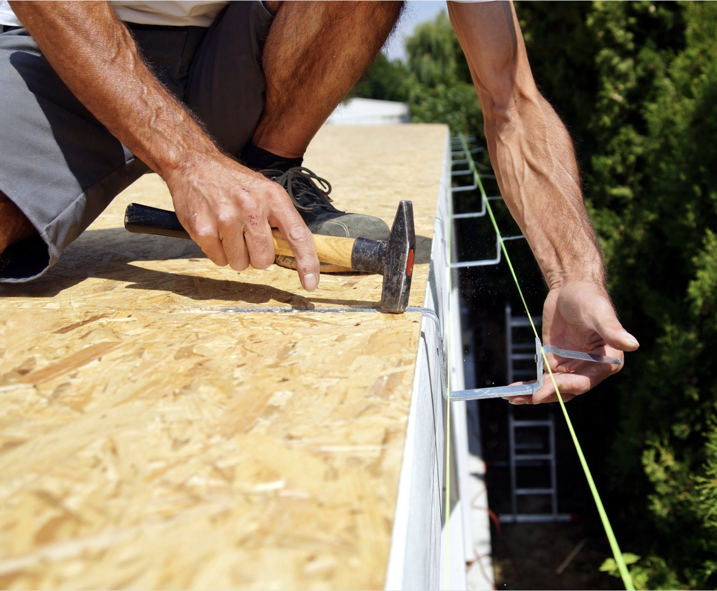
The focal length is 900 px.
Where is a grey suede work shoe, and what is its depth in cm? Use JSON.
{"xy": [323, 211], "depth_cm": 109.1}
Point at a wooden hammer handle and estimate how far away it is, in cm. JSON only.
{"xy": [282, 246], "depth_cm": 94.8}
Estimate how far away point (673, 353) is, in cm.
172.4
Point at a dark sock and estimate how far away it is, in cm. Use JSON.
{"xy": [266, 159], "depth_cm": 115.8}
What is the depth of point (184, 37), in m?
1.130
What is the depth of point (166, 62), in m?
1.126
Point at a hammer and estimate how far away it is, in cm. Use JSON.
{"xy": [327, 249], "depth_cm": 96.4}
